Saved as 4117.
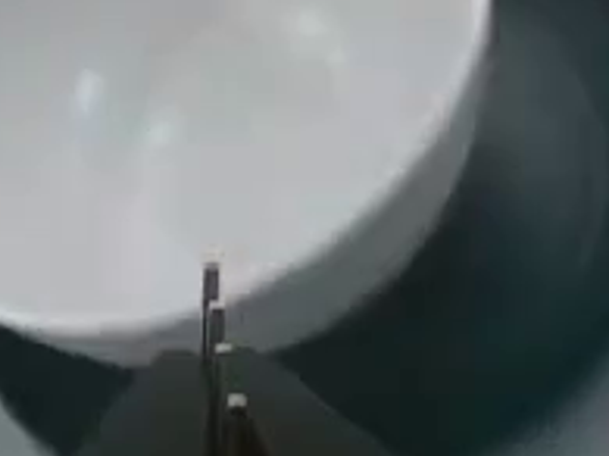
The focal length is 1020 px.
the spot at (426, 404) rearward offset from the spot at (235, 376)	13.9 cm
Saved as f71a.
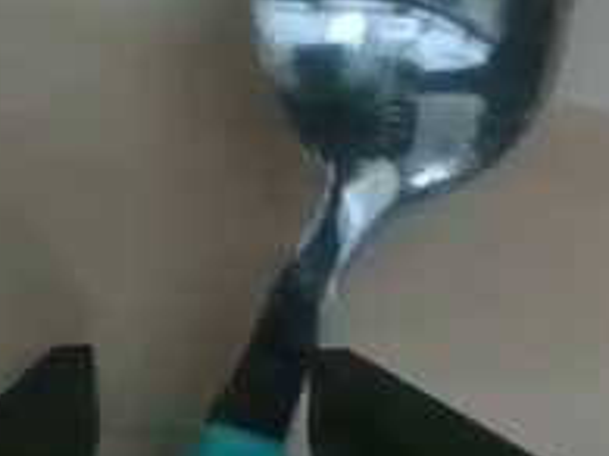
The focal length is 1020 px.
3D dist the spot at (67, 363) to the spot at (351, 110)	3.6 cm
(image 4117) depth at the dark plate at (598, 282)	23.9 cm
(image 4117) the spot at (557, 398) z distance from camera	22.3 cm
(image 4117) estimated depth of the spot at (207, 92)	29.8 cm
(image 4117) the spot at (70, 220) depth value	27.3 cm
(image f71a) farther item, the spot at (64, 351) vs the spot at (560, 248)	the spot at (560, 248)
